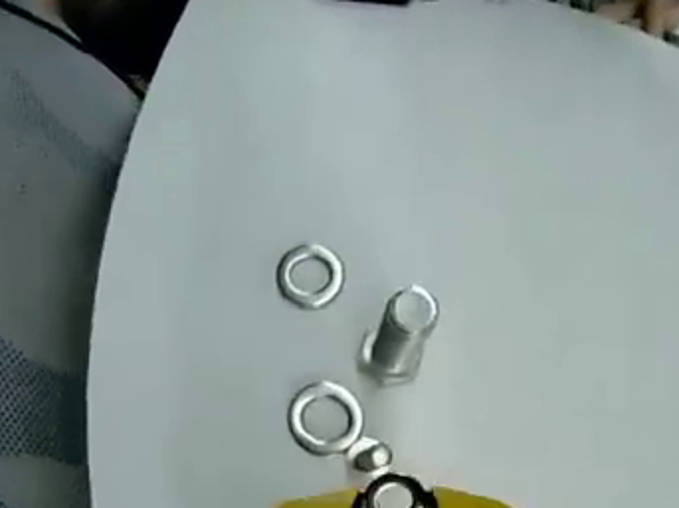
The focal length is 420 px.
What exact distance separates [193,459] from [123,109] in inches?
10.56

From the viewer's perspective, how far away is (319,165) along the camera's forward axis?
0.267 meters

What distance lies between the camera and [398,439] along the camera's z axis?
0.185m

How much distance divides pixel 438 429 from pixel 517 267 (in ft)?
0.355

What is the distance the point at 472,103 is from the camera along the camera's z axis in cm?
30.7

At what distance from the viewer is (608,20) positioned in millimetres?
452

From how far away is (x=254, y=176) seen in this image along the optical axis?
0.859 ft

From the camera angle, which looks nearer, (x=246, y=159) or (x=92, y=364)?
(x=92, y=364)

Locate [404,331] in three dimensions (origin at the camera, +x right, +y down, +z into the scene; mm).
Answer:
(23, 27, 145)

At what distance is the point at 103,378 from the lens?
196mm

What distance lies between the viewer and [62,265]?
0.742ft

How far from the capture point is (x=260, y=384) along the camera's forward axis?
0.647 ft

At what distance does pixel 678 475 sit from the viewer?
168 millimetres

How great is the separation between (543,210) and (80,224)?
31.1 centimetres

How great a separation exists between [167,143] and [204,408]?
0.188m

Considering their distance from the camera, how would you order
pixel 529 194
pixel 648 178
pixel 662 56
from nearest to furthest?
pixel 529 194
pixel 648 178
pixel 662 56

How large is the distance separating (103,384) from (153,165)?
15.0cm

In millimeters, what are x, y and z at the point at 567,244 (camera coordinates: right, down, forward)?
(147, -10, 245)

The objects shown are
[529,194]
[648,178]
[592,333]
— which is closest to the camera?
[592,333]

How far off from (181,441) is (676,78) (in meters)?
0.670

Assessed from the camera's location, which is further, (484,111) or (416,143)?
(484,111)

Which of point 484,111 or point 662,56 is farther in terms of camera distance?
point 662,56

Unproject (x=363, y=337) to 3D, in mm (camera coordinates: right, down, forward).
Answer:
(12, 42, 211)
